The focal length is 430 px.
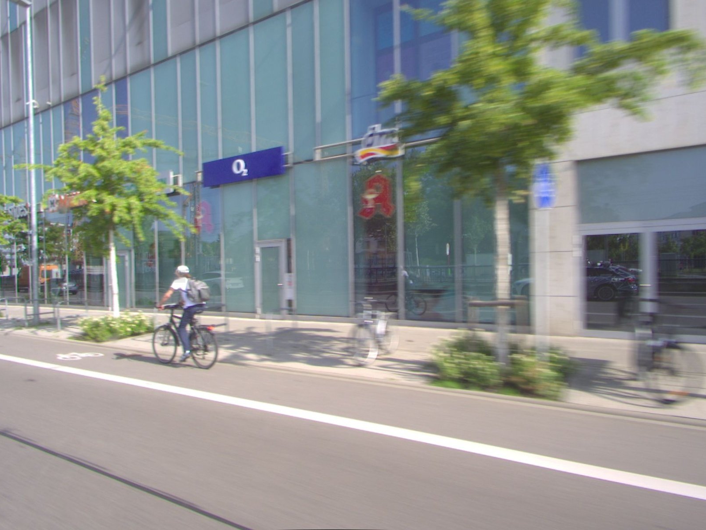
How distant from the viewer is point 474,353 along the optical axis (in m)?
7.20

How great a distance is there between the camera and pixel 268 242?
1359cm

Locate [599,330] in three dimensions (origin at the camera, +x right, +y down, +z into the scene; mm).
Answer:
(5057, 1288, 9174)

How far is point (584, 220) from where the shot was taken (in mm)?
9296

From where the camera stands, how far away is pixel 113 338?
35.9 feet

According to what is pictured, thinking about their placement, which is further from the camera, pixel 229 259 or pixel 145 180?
pixel 229 259

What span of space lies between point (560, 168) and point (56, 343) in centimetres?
1230

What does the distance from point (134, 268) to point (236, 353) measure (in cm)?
1059

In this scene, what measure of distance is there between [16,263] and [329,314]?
19304mm

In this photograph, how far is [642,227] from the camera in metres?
8.83

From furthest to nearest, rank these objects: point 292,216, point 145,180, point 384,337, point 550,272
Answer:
point 292,216
point 145,180
point 550,272
point 384,337

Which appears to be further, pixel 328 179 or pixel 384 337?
pixel 328 179

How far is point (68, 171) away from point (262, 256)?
230 inches

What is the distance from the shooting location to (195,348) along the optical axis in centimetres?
743

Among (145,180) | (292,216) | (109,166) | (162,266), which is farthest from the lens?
(162,266)

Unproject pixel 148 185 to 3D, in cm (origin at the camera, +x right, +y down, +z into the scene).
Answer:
(-573, -214, 1191)

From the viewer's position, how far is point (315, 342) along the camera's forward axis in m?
9.66

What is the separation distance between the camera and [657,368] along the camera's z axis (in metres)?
5.82

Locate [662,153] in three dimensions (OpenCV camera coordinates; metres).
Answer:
(5.93, -2.04, 8.68)

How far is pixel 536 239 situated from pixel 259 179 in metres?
8.38

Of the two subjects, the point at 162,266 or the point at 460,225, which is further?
the point at 162,266

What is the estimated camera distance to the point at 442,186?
8548 millimetres

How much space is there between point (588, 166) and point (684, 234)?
2107 millimetres
